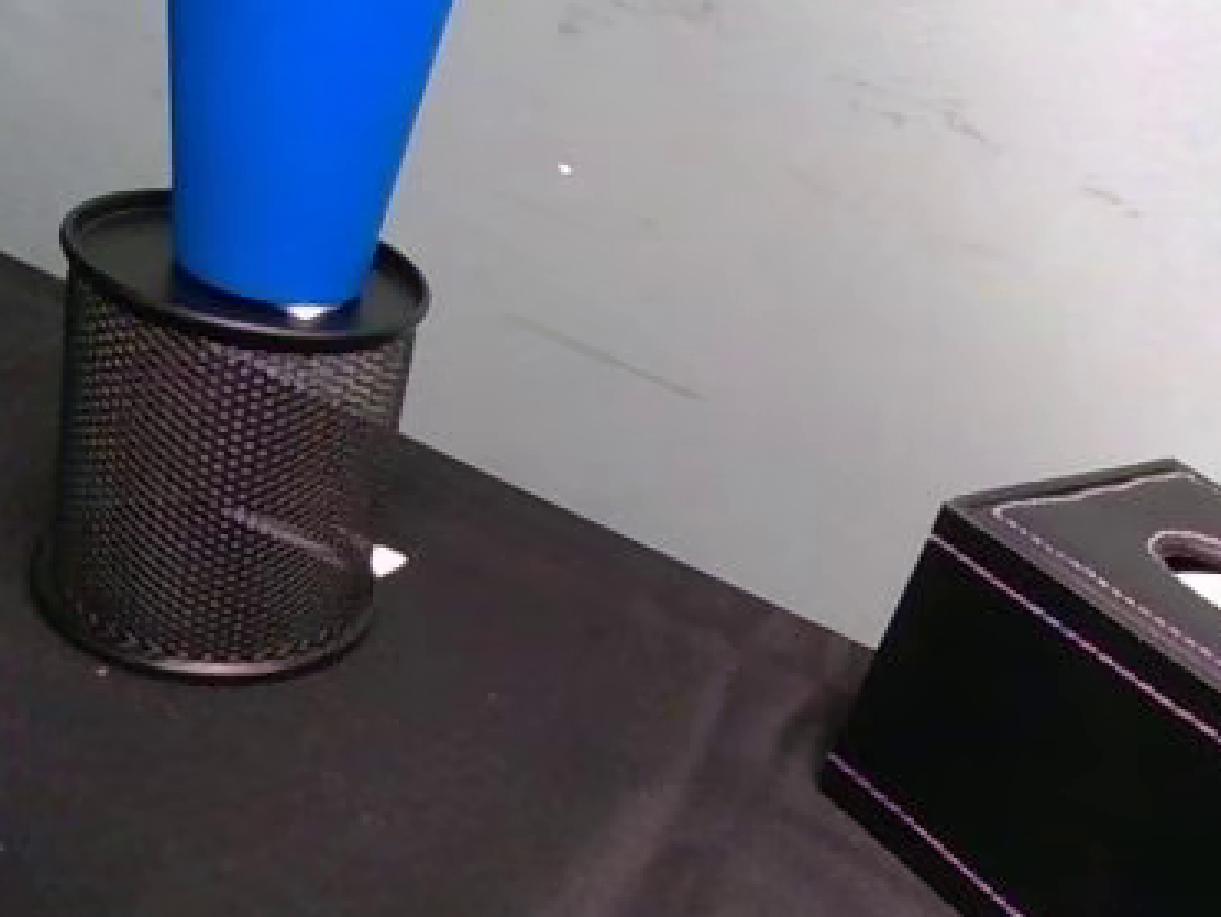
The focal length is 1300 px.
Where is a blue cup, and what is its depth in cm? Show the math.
Location: (308, 8)
Edge pixels: (168, 64), (408, 135)
Size in the image = sqrt((408 - 168)**2 + (135 - 64)**2) = 250 px
True size ~ 5.2 cm
Depth = focal length * true size / size in the image = 1300 * 5.2 / 250 = 27.0 cm
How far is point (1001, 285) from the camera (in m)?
0.642
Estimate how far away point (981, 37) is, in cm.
60.2
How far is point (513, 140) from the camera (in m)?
0.704
